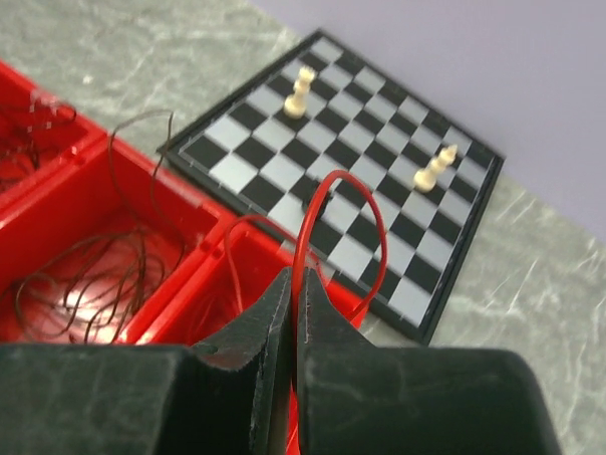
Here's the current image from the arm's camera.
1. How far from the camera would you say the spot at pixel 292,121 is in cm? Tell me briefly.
About 44.8 centimeters.
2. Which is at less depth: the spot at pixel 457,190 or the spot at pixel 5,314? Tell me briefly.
The spot at pixel 5,314 is the nearer one.
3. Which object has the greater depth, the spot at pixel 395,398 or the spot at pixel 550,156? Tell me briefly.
The spot at pixel 550,156 is the farther one.
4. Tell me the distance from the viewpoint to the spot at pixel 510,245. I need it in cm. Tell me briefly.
It's 48.2 centimeters away.
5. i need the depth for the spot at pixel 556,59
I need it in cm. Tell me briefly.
About 42.9 centimeters from the camera.
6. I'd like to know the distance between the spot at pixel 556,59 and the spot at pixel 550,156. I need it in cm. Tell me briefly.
~12.5 centimeters
